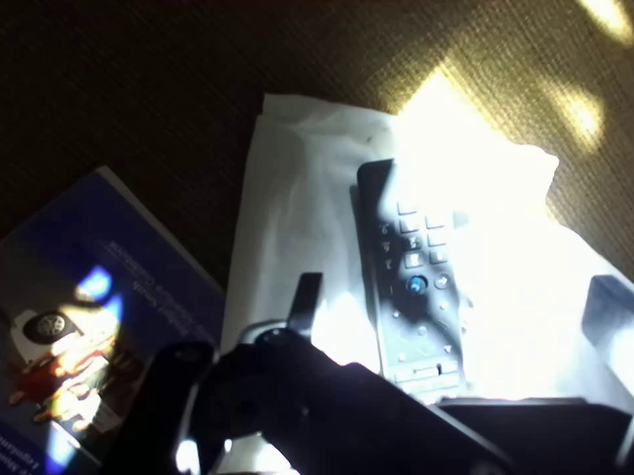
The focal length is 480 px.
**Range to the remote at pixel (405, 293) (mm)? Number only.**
249

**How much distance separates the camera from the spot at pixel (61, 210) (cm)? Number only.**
25.8

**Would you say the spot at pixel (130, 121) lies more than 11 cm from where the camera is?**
Yes

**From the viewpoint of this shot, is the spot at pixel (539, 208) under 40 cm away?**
Yes

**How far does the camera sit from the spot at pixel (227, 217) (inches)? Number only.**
10.5

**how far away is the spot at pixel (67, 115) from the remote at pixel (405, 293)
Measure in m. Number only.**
0.190

